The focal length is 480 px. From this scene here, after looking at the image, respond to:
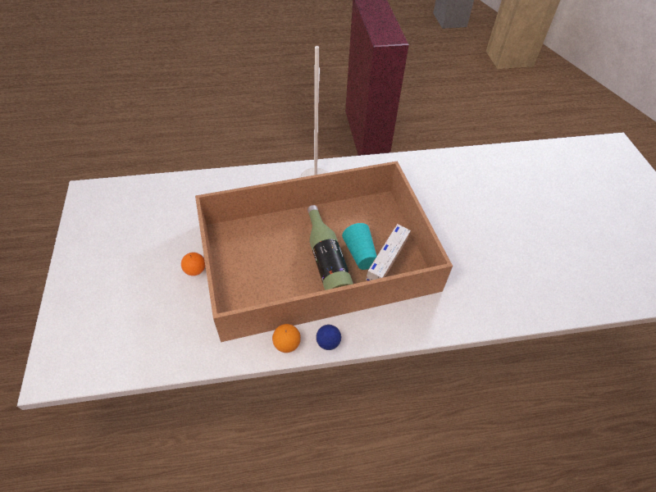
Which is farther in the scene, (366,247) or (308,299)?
(366,247)

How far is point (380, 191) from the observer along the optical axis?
1522 millimetres

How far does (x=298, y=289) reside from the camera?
51.05 inches

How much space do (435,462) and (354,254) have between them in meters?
0.990

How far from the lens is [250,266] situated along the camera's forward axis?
1340 mm

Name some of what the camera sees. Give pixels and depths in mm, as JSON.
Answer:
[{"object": "box", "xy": [388, 253], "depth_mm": 1262}, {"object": "ball", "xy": [328, 337], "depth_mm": 1151}, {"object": "bottle", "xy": [327, 253], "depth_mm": 1280}, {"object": "cup", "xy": [360, 244], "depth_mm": 1306}]

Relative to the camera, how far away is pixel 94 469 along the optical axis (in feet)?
5.780

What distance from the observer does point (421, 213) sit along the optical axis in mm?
1324

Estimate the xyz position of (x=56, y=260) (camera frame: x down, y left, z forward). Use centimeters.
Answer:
(4.0, 75.4, 133.8)

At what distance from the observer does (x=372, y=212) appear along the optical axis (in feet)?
4.838

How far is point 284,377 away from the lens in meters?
1.996

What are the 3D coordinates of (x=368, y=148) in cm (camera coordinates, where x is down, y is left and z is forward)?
(-55.0, -22.8, 270.6)

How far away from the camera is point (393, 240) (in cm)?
128.5

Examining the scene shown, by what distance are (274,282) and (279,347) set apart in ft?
0.708

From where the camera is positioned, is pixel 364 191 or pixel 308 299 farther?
pixel 364 191

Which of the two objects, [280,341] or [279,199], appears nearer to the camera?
[280,341]

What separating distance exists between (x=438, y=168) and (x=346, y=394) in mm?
975

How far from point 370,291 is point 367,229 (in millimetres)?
215
